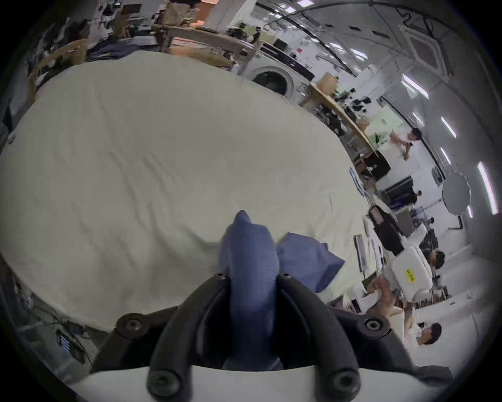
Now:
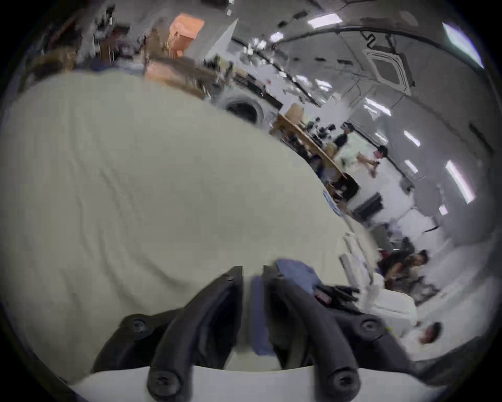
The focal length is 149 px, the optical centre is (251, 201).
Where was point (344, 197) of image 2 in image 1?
[374, 175]
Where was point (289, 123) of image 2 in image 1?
[321, 94]
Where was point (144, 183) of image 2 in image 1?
[181, 165]
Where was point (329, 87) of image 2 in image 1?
[364, 57]
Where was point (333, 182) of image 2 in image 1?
[365, 158]
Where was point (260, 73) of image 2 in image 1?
[290, 39]
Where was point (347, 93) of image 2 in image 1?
[383, 67]
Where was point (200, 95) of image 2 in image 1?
[226, 66]
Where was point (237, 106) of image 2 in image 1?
[266, 75]
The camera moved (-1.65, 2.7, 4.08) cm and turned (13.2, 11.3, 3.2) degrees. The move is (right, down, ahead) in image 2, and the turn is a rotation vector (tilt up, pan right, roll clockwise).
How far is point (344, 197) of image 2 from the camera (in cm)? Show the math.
In image 1: (374, 175)
Lens distortion: too large to triangulate
Estimated depth ≈ 236.7 cm
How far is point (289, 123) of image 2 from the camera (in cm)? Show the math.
In image 1: (321, 94)
Lens distortion: too large to triangulate
Estimated depth ≈ 139.1 cm
